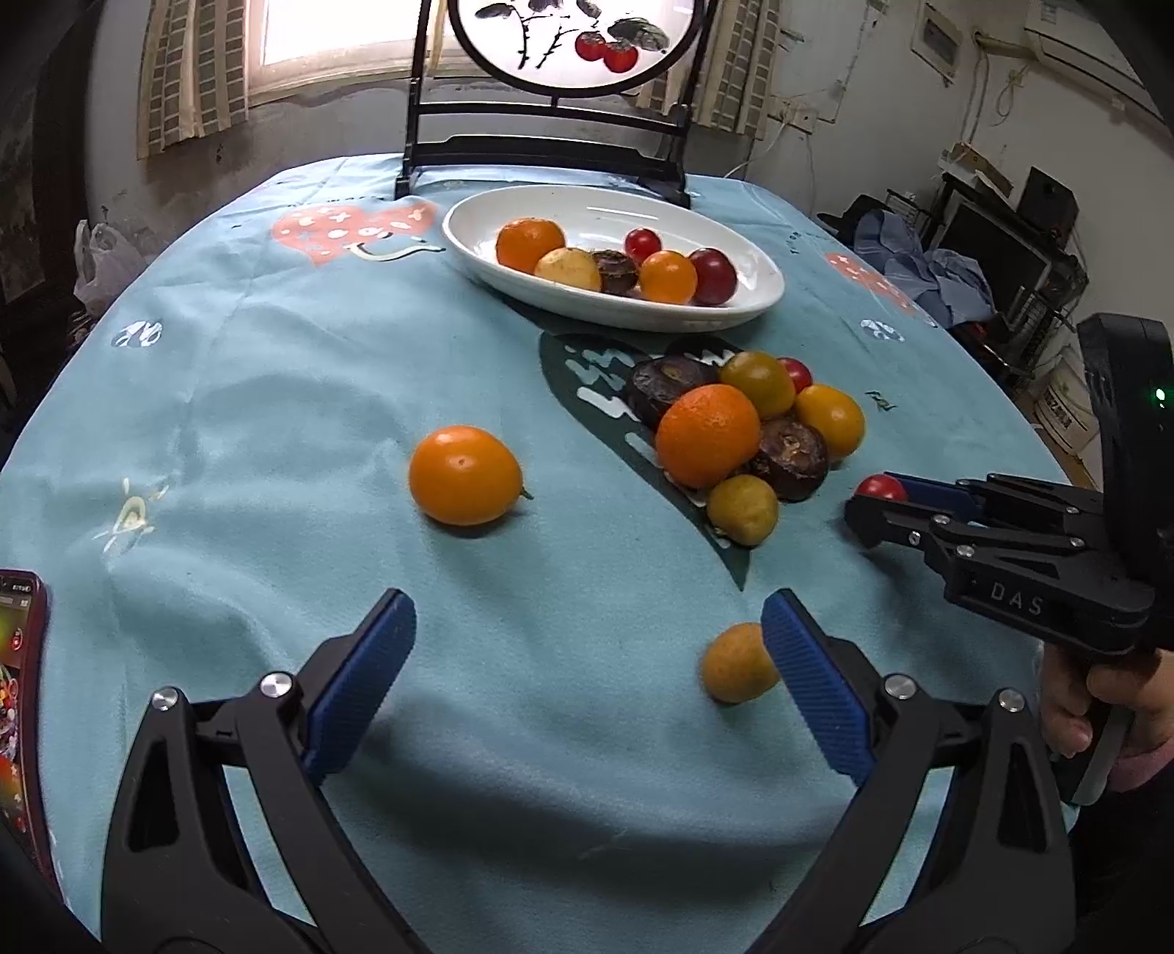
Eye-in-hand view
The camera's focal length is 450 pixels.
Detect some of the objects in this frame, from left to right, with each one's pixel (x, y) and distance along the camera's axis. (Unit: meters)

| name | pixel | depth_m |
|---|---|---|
| orange tomato | [459, 475] | 0.141 |
| orange tomato | [521, 244] | 0.249 |
| small tan fruit | [574, 267] | 0.232 |
| white oval plate | [591, 219] | 0.379 |
| dark brown mushroom | [618, 273] | 0.263 |
| dark red tomato | [640, 244] | 0.306 |
| dark brown mushroom | [654, 385] | 0.203 |
| orange tomato | [665, 276] | 0.255 |
| orange tomato | [711, 431] | 0.165 |
| dark red tomato | [717, 277] | 0.271 |
| small tan fruit | [737, 667] | 0.119 |
| small tan fruit | [745, 508] | 0.161 |
| dark brown mushroom | [792, 456] | 0.187 |
| dark red tomato | [801, 376] | 0.227 |
| orange tomato | [828, 410] | 0.203 |
| dark red tomato | [883, 486] | 0.173 |

